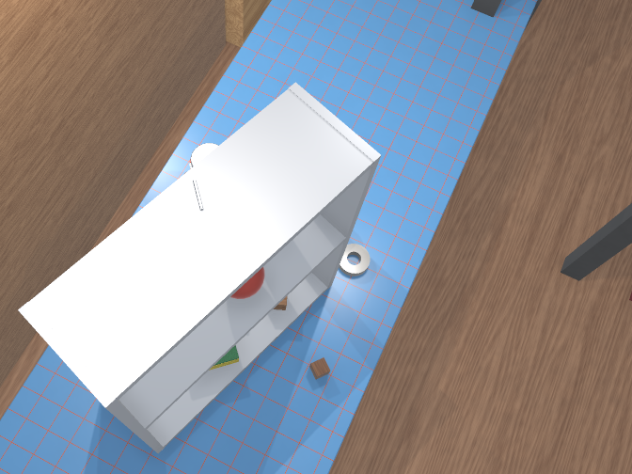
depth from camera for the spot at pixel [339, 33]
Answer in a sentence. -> It's about 5.9 ft away.
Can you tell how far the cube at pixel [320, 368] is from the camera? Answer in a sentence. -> I'd say 4.7 ft.
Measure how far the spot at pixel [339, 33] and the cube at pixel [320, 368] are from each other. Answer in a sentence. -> My estimate is 2.9 ft.
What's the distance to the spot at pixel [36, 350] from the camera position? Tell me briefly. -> 7.2 ft.
